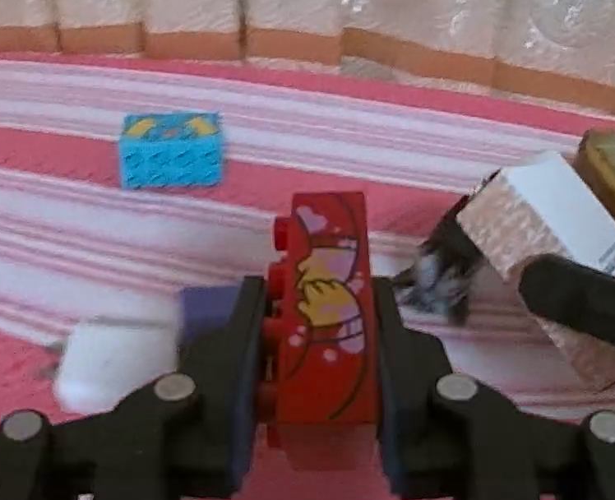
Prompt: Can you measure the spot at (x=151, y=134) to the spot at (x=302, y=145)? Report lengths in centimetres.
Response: approx 11.4 cm

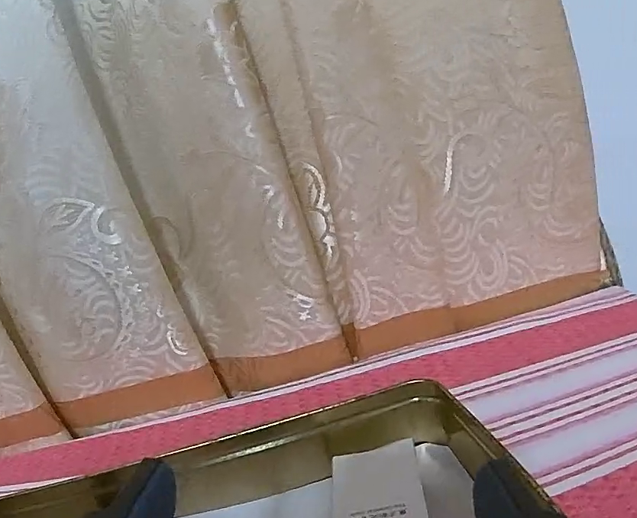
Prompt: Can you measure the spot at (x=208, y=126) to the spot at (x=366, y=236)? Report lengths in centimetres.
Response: approx 13.7 cm

